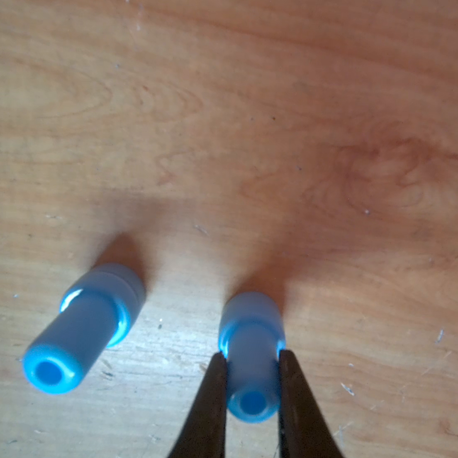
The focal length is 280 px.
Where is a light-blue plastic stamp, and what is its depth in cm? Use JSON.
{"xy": [252, 323], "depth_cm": 10.0}
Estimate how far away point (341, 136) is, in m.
0.104
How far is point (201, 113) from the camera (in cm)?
10.2
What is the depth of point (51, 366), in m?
0.083
